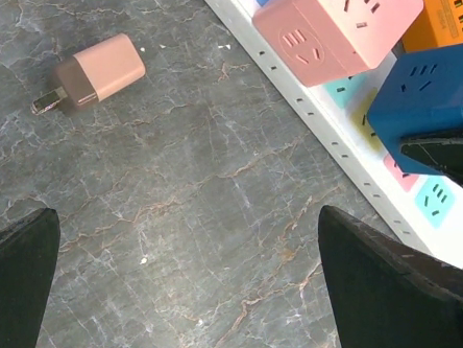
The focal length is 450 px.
1. After mirroring the image horizontally, which of the two has the smaller x coordinate, the small pink charger at 334,21 or the white power strip?
the white power strip
2. When the gripper slides sideways to push the small pink charger at 334,21, which side of the gripper trails, right or left, from the camera's view?
left
3. If this photo were turned upside down, would the small tan charger at 103,68 show up to the right or left of the orange USB charger at 444,26?
right
4. If the image's left-right axis were reversed, which side of the white power strip would the small tan charger at 103,68 be on: right or left?
right
5. If the white power strip is ranked as less distant from the camera than the small tan charger at 103,68, is that ranking wrong or correct?
wrong
6. With a gradient filter shading the upper part of the frame, which of the white power strip or the orange USB charger at 444,26 receives heavier shading?
the orange USB charger
